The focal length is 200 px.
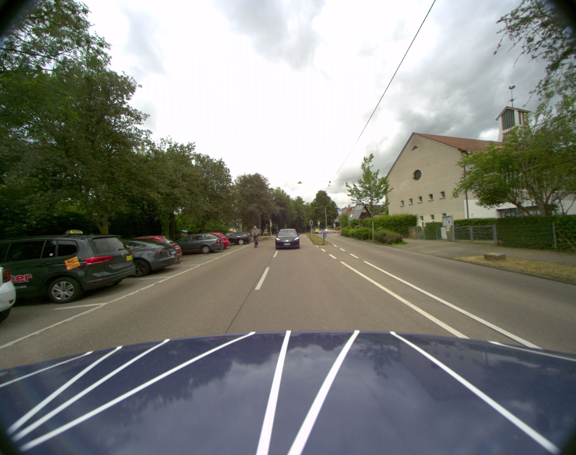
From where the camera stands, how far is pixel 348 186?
21.2 meters

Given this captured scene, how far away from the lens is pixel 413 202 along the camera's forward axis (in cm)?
3158

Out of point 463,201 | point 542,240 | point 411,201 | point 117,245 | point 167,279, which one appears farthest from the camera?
point 411,201

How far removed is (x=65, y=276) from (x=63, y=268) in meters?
0.21

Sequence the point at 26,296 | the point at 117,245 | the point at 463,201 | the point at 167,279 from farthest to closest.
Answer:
the point at 463,201 → the point at 167,279 → the point at 117,245 → the point at 26,296

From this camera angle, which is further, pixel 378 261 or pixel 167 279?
pixel 378 261

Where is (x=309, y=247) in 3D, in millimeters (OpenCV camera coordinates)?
(1710, 1484, 17321)

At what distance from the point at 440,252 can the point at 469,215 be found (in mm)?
18593

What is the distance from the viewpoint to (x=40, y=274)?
4.66m

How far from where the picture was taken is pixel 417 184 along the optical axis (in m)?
29.9

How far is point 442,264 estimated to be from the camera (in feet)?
27.4

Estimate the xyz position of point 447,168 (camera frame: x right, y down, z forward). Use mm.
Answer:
(20177, -7759, 25702)

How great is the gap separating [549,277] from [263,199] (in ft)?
84.7

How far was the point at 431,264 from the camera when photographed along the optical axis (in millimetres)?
8585

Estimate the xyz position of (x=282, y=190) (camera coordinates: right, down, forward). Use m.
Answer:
(-2.62, -15.46, 79.45)

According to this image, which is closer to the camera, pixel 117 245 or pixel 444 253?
pixel 117 245

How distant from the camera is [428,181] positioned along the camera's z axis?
28.2 meters

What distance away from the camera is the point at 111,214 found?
11.4 meters

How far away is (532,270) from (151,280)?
41.5 ft

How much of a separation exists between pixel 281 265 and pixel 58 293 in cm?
664

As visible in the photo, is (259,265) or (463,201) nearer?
(259,265)

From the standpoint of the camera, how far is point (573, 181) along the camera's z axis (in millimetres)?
7727

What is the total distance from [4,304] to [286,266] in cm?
725
